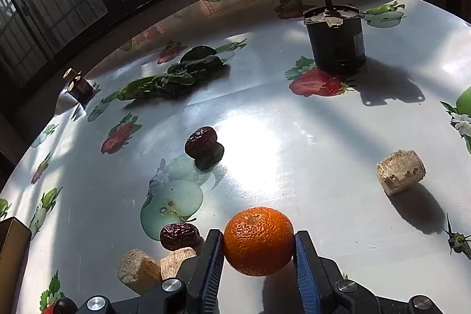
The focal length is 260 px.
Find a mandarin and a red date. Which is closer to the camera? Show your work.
Mandarin: pixel (259, 241), depth ≈ 10.8 cm
Red date: pixel (180, 236), depth ≈ 15.5 cm
Depths: 10.8 < 15.5
Closer to the camera: mandarin
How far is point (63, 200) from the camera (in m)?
0.266
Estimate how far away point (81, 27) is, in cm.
116.4
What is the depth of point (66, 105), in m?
0.559
